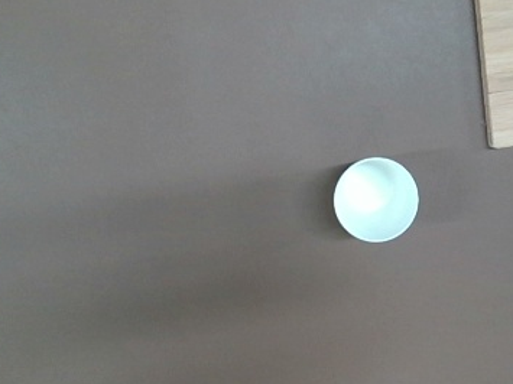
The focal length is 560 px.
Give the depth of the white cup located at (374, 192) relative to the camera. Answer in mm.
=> 560 mm.
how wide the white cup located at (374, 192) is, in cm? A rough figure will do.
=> 8 cm.
